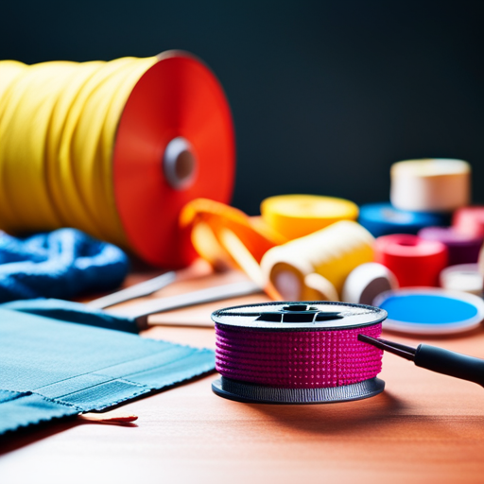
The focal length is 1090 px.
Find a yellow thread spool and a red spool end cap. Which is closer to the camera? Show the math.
Yellow thread spool: at (318, 258), depth ≈ 54.3 cm
Red spool end cap: at (172, 156), depth ≈ 65.4 cm
Depths: 54.3 < 65.4
Closer: yellow thread spool
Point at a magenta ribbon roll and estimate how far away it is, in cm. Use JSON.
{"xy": [299, 351], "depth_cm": 39.8}
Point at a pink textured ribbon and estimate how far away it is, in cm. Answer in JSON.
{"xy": [297, 356], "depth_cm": 39.8}
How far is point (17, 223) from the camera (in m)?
0.69
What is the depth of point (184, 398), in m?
0.42
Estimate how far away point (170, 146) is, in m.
0.66
